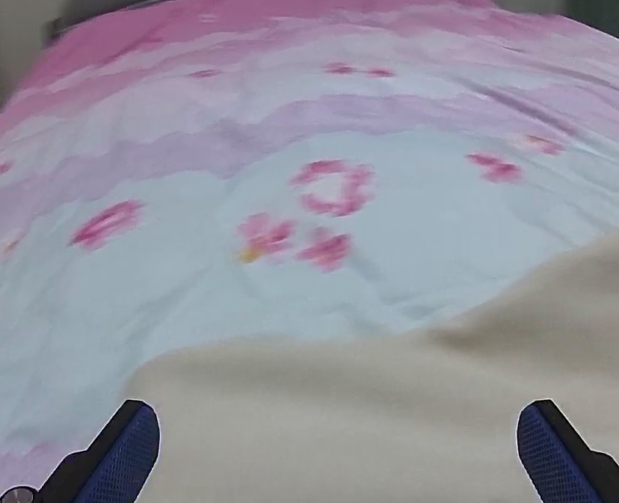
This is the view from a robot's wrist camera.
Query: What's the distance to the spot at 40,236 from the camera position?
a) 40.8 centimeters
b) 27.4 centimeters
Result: a
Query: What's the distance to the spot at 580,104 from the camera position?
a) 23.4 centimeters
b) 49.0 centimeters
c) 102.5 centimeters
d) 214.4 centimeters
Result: b
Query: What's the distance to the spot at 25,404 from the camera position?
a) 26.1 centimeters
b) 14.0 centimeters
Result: a
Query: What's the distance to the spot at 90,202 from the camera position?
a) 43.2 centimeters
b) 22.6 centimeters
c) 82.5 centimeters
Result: a
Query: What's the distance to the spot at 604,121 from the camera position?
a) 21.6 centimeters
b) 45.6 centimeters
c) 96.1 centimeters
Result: b
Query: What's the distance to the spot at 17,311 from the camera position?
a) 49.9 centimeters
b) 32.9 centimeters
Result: b
